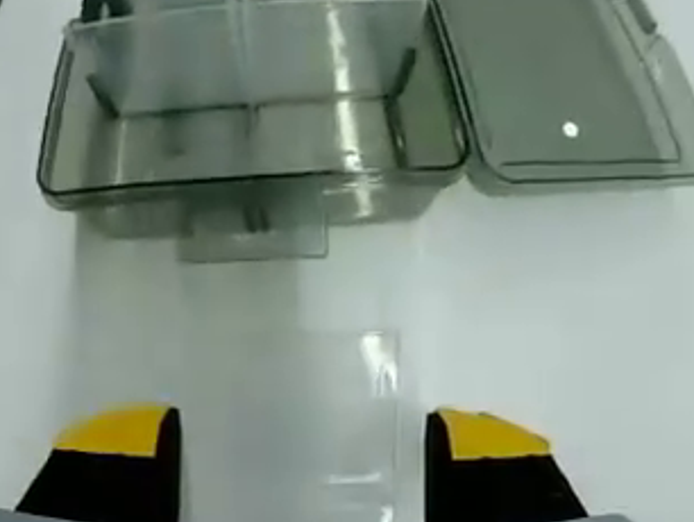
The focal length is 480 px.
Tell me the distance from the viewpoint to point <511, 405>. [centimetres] around 15.0 centimetres
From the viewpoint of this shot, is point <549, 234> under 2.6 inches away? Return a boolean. false
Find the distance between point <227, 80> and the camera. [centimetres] around 15.4 centimetres
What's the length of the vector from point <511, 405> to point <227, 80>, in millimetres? around 147 millimetres
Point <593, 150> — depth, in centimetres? around 14.8 centimetres
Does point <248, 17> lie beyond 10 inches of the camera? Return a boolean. false
